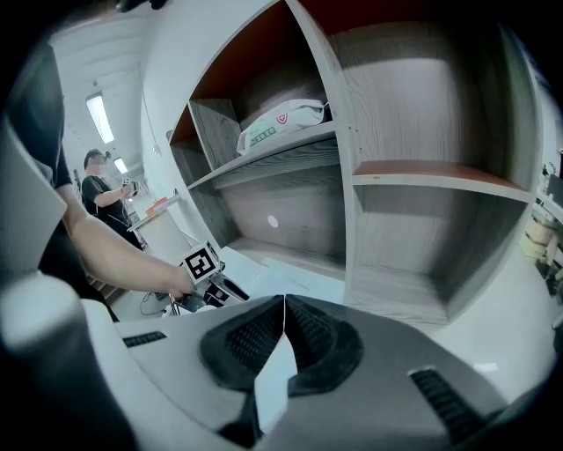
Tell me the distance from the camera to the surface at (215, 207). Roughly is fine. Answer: The range from the camera to the surface at (215, 207) is 608 mm.
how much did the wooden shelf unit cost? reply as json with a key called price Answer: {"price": "can't tell from the photo"}
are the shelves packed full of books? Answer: no, they're mostly empty
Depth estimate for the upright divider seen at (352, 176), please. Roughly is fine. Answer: Measured from the camera, the upright divider seen at (352, 176) is 141 mm away.
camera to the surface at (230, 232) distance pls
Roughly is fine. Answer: The distance between the lens and the surface at (230, 232) is 685 mm.
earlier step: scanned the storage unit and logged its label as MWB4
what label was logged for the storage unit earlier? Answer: the storage unit's label was logged as MWB4.
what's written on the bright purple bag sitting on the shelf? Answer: the bag is white, not purple
